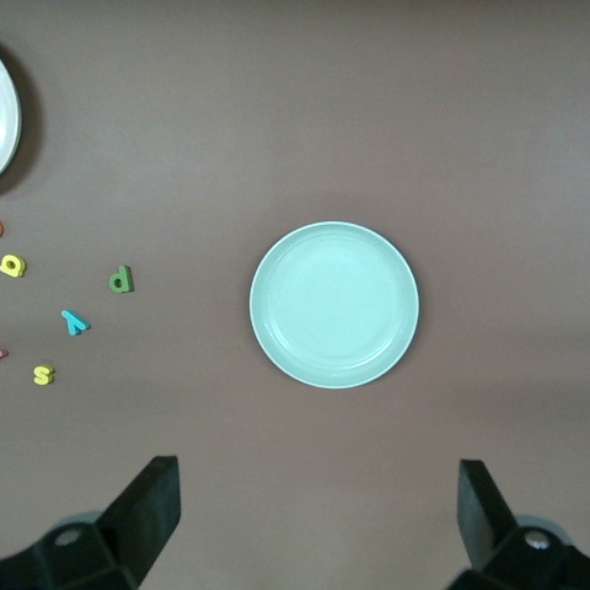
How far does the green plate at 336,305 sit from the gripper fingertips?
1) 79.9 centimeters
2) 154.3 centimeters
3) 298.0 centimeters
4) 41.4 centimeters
4

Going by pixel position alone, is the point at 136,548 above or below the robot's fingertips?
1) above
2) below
2

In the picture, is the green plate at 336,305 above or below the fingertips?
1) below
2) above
2

